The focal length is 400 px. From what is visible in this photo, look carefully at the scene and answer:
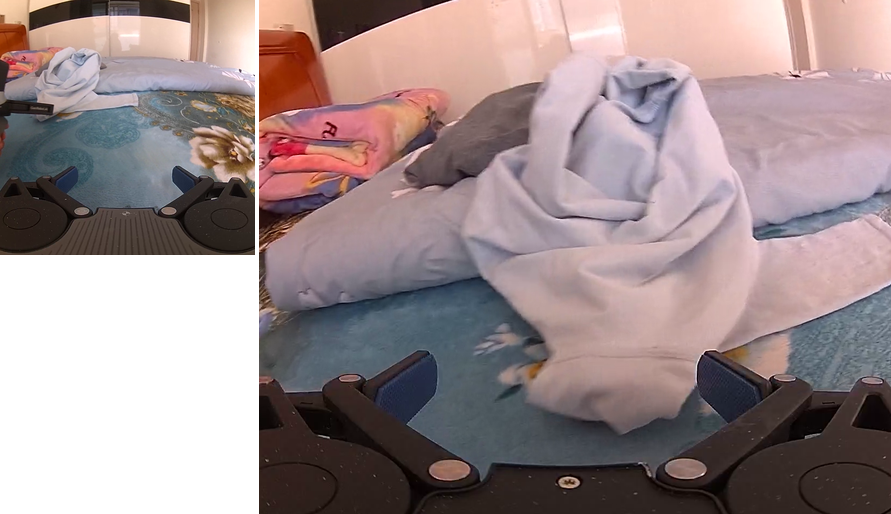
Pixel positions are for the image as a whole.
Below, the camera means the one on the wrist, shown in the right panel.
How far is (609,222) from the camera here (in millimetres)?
233

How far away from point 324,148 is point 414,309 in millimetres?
693

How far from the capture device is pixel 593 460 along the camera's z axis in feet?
0.53

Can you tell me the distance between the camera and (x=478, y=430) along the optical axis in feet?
0.62

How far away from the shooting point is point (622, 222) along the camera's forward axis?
0.766ft

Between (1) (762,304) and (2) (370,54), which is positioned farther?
(2) (370,54)

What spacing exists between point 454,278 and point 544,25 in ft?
4.73

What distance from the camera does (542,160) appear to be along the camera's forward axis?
0.769ft

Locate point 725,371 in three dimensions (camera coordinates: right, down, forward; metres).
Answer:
(0.046, 0.035, 0.114)

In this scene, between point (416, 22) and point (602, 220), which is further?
point (416, 22)

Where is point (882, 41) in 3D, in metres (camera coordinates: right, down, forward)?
(2.077, -1.442, 1.819)

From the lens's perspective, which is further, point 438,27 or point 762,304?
point 438,27

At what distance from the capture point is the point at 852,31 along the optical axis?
6.786ft

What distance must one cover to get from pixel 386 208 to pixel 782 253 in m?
0.33

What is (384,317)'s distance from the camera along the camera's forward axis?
0.998ft

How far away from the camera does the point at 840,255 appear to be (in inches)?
9.36

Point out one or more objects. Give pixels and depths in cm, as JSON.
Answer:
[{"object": "pale blue hoodie", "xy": [608, 230], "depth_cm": 22.8}, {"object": "pink folded blanket", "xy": [344, 143], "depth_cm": 77.3}, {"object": "grey pillow", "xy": [478, 138], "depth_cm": 36.6}, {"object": "folded light blue duvet", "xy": [834, 143], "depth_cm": 31.7}, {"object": "teal floral bedspread", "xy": [403, 343], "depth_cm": 26.9}]

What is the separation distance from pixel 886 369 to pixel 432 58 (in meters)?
1.70
